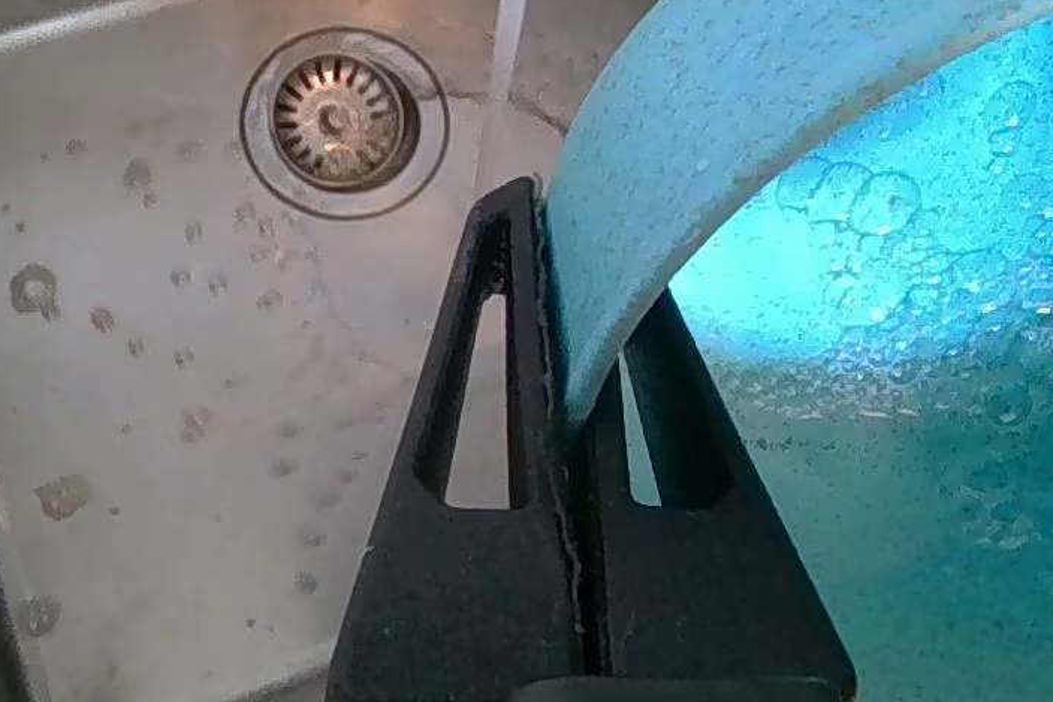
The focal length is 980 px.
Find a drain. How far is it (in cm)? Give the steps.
Position in the image: (344, 110)
Edge pixels: (243, 123), (446, 123)
Size in pixels = 446 - 243 = 203 px
True size ≈ 11.4 cm
Distance from the camera = focal length · true size / size in pixels = 980 · 11.4 / 203 = 55.0 cm
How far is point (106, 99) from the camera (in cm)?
53.9
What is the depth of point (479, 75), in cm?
56.5
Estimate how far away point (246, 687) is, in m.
0.466
